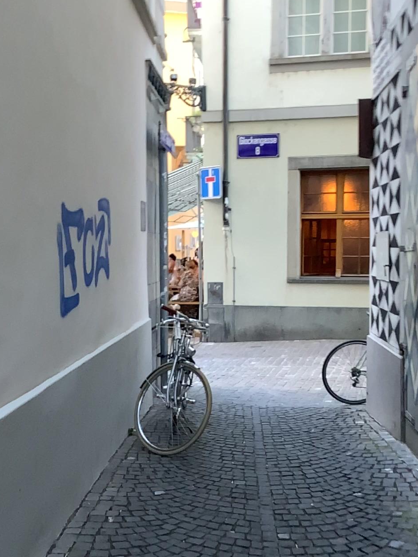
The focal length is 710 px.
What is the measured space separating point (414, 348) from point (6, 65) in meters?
3.35

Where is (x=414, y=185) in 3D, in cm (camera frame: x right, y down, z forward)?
(144, -65, 496)

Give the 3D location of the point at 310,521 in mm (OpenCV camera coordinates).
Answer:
(533, 1278, 3669)

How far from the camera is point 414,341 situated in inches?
193

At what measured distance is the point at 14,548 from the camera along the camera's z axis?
270 centimetres

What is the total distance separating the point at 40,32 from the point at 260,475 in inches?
114

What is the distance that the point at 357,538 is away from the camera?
3.42 m

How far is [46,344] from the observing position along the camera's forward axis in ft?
11.1

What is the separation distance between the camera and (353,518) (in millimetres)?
3688

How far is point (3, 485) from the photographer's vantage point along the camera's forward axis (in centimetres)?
260

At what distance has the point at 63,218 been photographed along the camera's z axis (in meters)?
3.70

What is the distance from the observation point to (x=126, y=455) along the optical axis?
486 centimetres

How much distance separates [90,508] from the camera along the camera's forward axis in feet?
12.3

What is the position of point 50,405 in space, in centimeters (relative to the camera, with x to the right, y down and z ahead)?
(-74, 59, 329)
